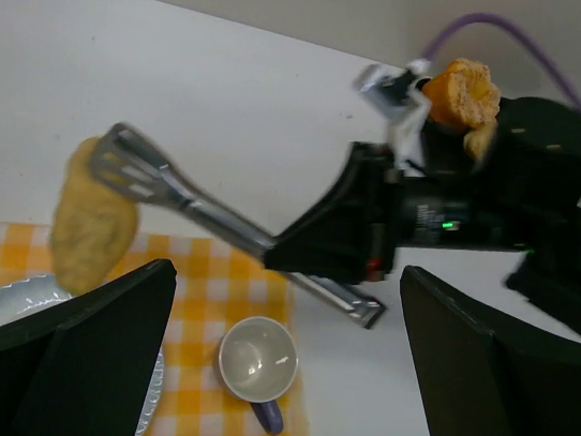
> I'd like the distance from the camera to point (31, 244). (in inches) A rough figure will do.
19in
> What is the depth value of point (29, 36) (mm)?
584mm
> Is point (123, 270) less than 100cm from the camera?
Yes
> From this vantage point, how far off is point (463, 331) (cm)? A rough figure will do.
9cm
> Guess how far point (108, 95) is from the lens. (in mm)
588mm
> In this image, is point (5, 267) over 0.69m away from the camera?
No
